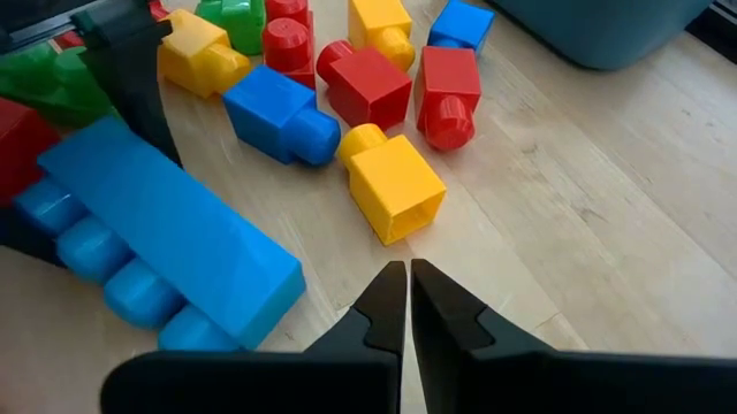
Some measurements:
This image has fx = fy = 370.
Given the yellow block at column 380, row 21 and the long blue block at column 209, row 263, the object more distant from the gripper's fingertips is the yellow block.
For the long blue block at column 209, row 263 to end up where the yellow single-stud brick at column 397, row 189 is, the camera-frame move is 7.7 centimeters right, 3.1 centimeters up and 2.1 centimeters forward.
